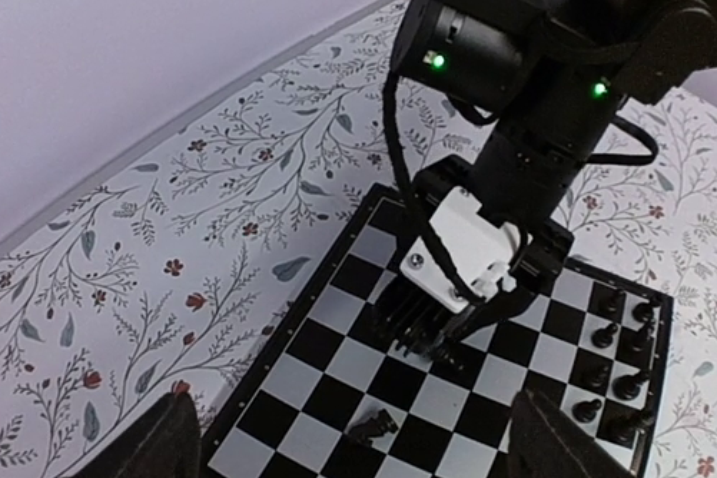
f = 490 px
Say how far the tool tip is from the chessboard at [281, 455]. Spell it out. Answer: twenty-two centimetres
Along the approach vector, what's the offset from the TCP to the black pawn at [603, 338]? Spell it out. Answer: seventeen centimetres
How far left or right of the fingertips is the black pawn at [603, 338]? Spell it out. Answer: right: eighteen centimetres
